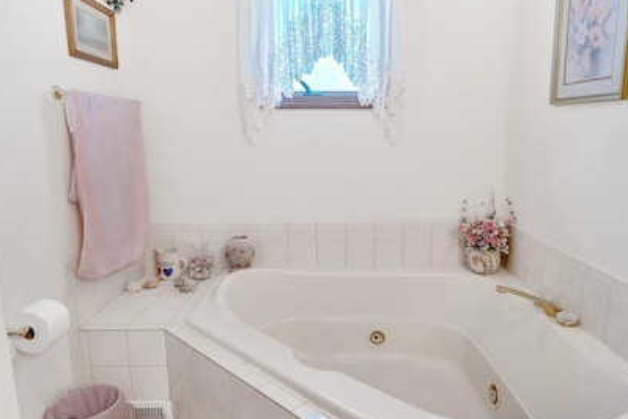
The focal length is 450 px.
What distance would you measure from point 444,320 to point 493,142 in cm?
94

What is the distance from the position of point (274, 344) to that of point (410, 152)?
1.24m

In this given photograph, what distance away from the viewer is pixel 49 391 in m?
1.63

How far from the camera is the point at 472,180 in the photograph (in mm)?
2328

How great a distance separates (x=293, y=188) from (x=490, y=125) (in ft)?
3.48

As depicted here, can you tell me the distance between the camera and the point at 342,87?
233 cm

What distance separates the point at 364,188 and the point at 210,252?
891mm

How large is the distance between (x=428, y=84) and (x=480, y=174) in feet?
1.76

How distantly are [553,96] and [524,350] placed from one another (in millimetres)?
1030

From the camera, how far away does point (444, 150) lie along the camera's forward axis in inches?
90.9

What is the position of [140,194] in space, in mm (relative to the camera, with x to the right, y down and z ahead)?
(-810, -69, 2161)

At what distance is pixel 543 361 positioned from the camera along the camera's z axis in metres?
1.62

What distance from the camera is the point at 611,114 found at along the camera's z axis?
148 cm

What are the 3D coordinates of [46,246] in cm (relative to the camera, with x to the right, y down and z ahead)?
(-93, 13, 162)

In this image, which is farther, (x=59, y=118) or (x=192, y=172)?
(x=192, y=172)

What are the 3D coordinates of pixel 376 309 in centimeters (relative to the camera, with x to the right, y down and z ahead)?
(33, 51, 229)

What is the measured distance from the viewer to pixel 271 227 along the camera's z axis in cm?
241

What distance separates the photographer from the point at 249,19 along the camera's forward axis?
2.20 meters

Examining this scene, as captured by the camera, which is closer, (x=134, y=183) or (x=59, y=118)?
(x=59, y=118)

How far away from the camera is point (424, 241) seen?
2.38 m

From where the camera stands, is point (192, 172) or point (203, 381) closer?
point (203, 381)
